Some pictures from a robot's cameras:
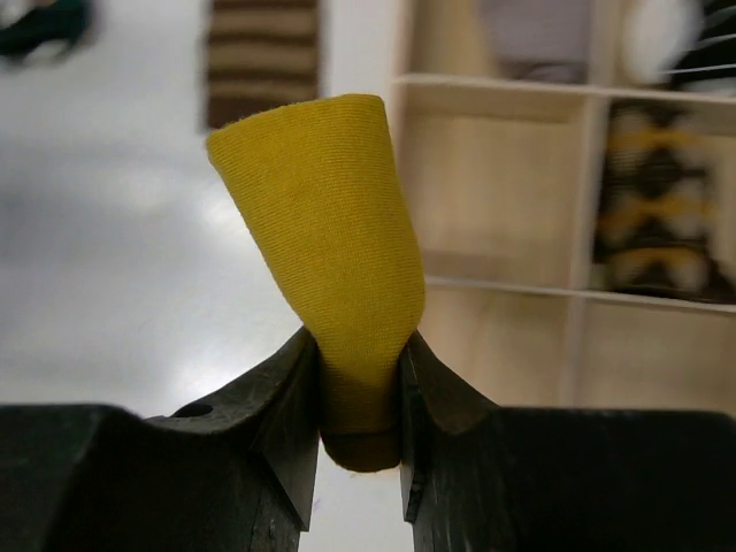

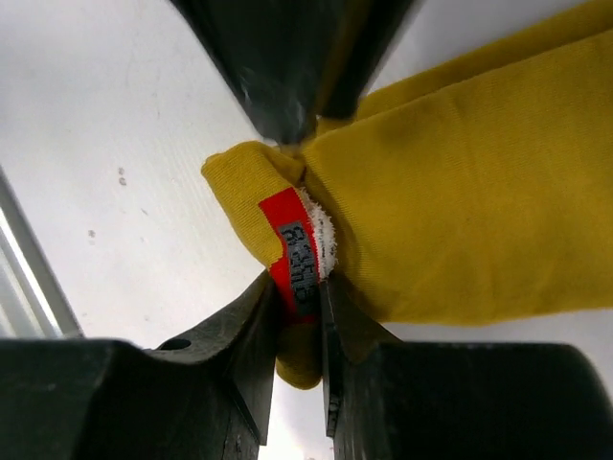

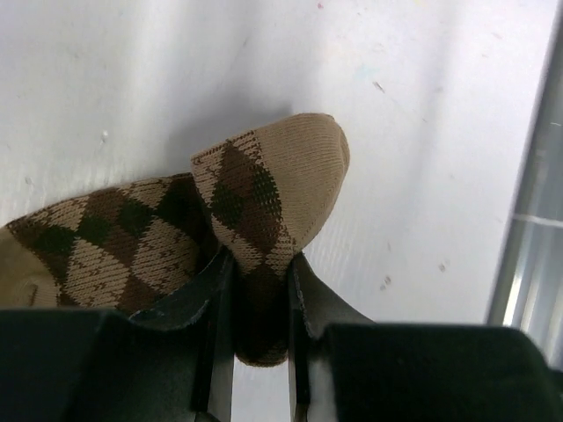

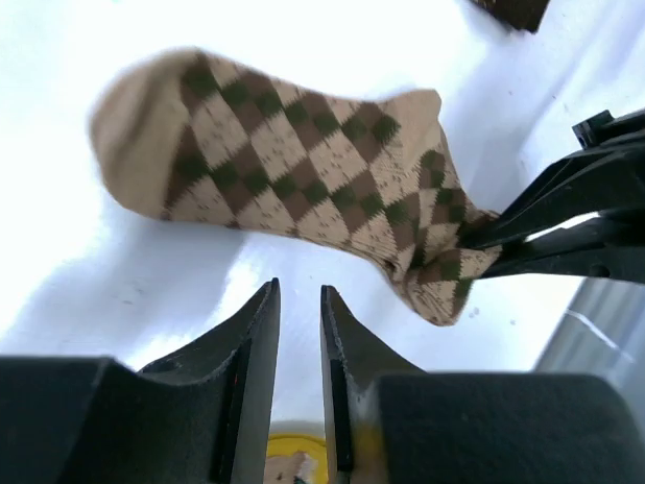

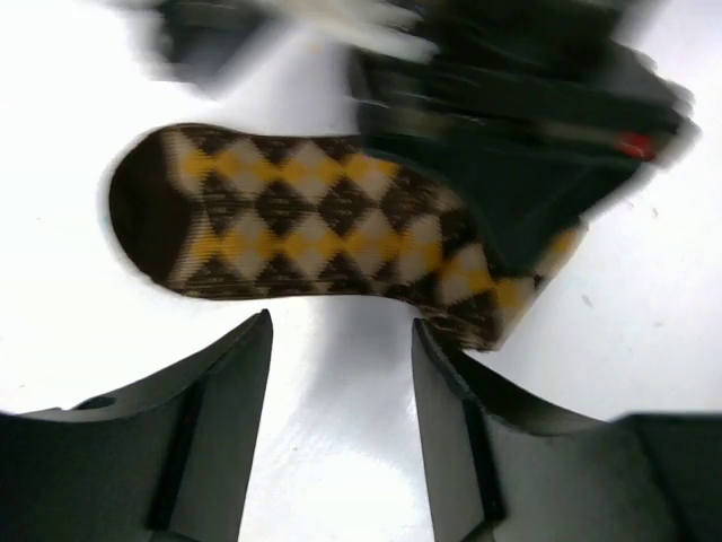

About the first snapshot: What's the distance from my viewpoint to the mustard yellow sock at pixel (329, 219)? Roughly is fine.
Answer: approx. 11 cm
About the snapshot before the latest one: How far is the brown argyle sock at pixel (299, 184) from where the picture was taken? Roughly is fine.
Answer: approx. 21 cm
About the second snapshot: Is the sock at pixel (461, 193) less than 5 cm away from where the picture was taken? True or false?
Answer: false
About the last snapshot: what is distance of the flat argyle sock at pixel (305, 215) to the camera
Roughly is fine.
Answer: approx. 23 cm
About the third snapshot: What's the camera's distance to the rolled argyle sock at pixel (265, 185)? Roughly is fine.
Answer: approx. 11 cm
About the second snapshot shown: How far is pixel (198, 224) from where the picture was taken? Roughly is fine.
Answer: approx. 17 cm
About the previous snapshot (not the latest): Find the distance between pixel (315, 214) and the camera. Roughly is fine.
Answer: approx. 21 cm
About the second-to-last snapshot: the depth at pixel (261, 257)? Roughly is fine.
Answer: approx. 21 cm
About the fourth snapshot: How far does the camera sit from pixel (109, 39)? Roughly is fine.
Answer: approx. 17 cm
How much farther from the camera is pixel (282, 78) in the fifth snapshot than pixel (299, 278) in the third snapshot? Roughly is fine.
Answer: 13 cm
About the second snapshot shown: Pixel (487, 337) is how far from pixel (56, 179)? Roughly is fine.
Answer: approx. 23 cm
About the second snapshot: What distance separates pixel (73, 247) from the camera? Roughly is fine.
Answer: approx. 21 cm
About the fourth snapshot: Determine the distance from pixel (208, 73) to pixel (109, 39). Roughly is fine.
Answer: approx. 4 cm
